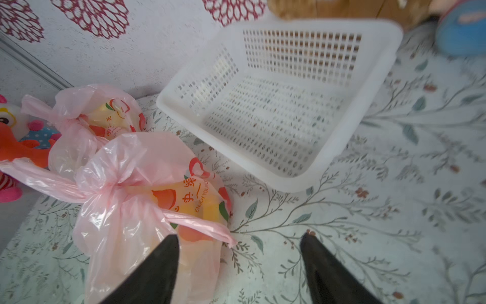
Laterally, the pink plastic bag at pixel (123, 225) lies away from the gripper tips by 13.8 centimeters to the left.
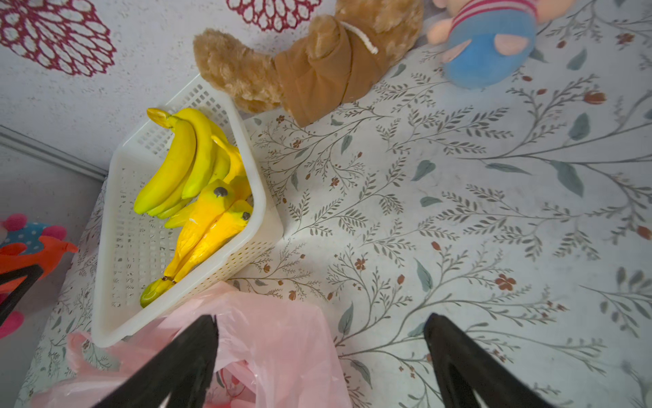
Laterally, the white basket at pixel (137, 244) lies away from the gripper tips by 30.4 centimeters to the left.
